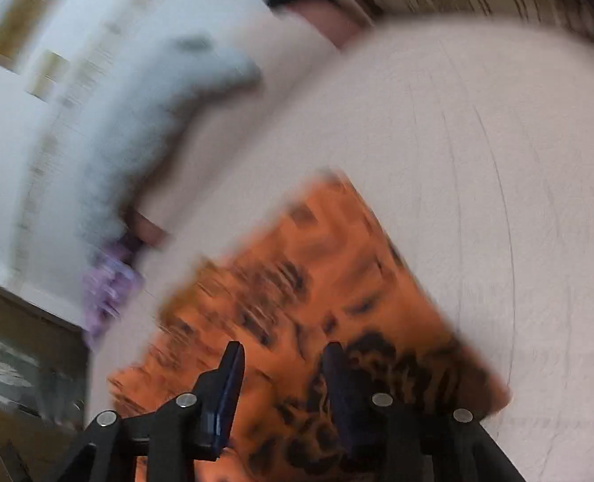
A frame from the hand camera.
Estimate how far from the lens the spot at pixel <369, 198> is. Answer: 233 mm
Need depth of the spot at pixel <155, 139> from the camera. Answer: 467 mm
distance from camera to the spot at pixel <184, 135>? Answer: 515 mm
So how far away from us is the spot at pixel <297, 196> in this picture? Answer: 311 mm
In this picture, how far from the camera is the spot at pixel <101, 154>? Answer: 499 mm
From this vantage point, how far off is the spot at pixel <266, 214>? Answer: 338 mm
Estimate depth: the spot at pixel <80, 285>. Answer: 984 mm
